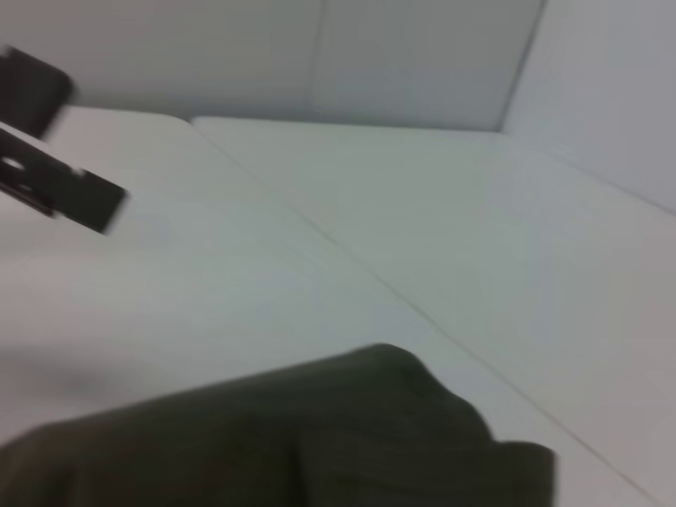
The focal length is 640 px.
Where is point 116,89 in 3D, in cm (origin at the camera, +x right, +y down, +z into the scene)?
(-25.9, -18.9, 73.4)

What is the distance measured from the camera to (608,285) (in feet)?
2.017

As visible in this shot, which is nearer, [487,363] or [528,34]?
[487,363]

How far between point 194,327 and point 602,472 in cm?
24.7

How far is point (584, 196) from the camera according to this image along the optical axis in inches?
35.02

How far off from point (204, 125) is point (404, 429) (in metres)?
0.526

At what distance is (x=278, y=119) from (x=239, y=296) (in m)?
0.489

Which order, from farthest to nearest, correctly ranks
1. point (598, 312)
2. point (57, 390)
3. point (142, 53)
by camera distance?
point (142, 53) → point (598, 312) → point (57, 390)

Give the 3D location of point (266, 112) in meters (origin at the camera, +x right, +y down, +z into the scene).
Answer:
(-0.105, -0.192, 0.861)

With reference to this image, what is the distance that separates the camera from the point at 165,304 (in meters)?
0.404

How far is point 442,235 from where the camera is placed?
2.077 ft

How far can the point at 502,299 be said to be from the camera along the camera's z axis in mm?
530

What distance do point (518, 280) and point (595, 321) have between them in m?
0.074

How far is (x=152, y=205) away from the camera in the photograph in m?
0.531

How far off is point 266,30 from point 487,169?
353mm

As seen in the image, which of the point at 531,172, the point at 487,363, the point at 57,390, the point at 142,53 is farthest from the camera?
the point at 531,172

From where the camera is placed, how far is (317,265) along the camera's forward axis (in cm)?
50.7

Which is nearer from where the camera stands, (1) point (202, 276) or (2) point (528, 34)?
(1) point (202, 276)

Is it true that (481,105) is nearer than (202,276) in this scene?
No

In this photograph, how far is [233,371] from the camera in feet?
1.161

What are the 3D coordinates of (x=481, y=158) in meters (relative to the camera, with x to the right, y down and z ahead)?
(0.201, -0.142, 0.942)

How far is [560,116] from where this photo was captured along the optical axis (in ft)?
3.409

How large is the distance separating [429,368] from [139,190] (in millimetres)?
297
